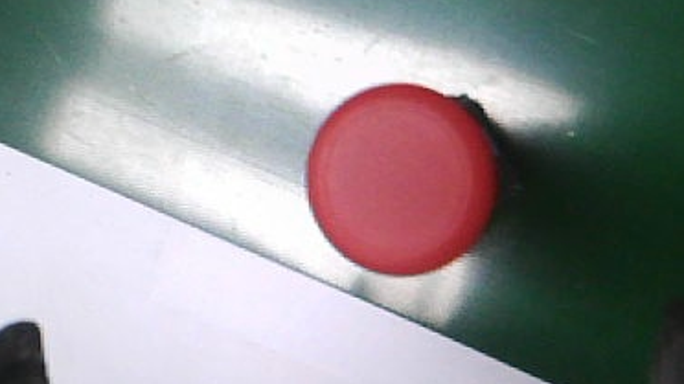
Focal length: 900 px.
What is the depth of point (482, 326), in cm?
24.5
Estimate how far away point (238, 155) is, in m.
0.262
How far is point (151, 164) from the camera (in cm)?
26.9
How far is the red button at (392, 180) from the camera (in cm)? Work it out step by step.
Real span: about 3.3 cm
Edge pixels: (307, 180), (497, 180)
Span in pixels = 497 - 307 = 190 px
Distance from the camera = focal length * real span / span in pixels = 900 * 3.3 / 190 = 15.6 cm
